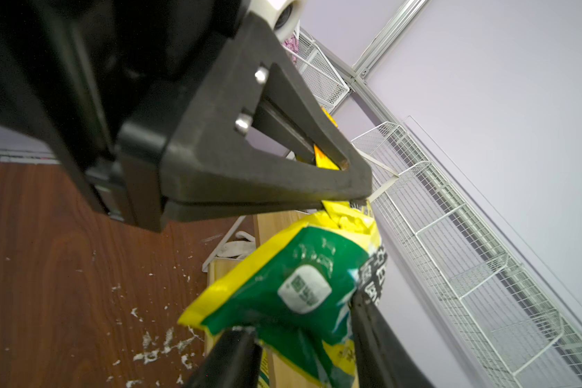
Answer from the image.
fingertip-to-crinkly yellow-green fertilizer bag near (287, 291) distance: 1 inch.
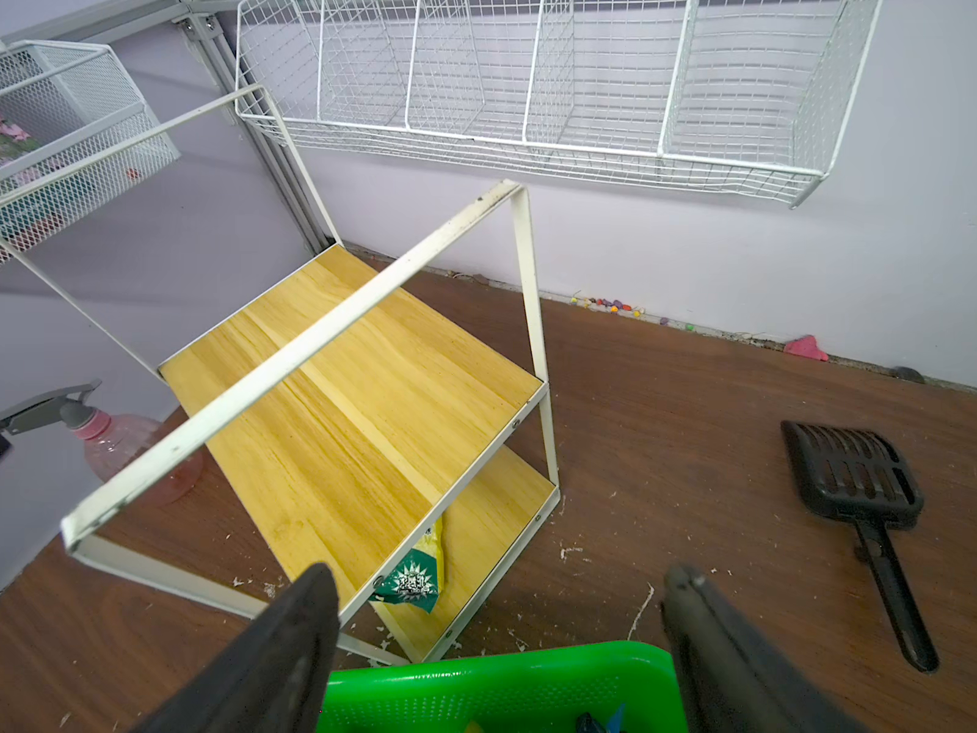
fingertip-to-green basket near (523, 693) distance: 11 inches.
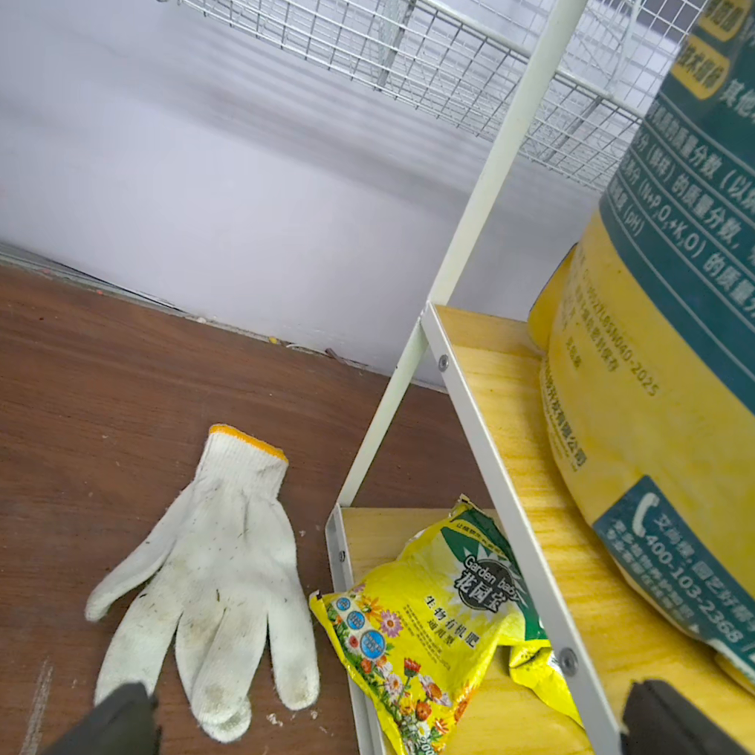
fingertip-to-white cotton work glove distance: 10 inches.
